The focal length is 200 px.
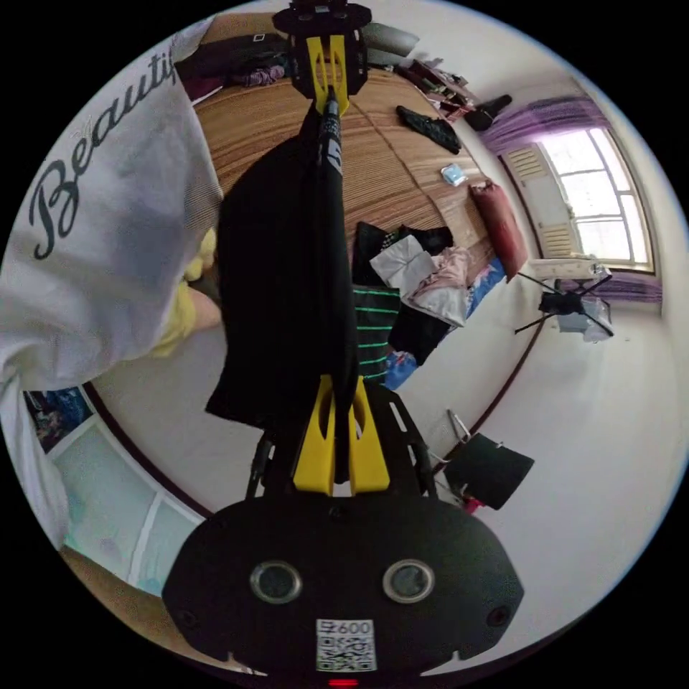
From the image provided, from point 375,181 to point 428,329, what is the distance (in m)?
0.607

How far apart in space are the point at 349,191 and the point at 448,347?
135.5 cm

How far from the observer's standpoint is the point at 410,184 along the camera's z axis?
0.645 m

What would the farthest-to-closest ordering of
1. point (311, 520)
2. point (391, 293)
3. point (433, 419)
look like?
point (433, 419) → point (391, 293) → point (311, 520)

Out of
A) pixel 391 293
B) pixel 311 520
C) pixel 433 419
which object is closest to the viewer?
pixel 311 520

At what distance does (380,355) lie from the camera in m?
0.651

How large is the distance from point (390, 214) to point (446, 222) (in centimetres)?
29.8

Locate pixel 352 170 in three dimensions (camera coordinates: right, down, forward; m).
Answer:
(0.036, -0.672, 0.565)

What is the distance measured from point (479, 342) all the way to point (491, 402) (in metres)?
0.839

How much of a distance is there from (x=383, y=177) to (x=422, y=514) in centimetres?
93.1

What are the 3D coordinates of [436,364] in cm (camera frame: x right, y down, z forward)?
(73.3, 8.8, 149.7)

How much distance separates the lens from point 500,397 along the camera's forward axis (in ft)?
6.552

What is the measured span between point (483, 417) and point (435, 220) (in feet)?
7.008

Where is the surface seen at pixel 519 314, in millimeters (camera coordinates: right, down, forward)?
(2231, -490, 1947)

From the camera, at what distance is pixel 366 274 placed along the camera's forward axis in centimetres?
69.2

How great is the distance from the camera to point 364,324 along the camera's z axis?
0.587 meters

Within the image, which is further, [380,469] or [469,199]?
[469,199]

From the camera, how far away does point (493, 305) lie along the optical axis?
168.1 centimetres

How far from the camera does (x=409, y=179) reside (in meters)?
0.638

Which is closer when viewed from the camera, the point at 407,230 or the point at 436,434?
the point at 407,230

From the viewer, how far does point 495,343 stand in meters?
1.789

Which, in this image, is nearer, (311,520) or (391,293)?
(311,520)

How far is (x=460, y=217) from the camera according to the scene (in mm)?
750
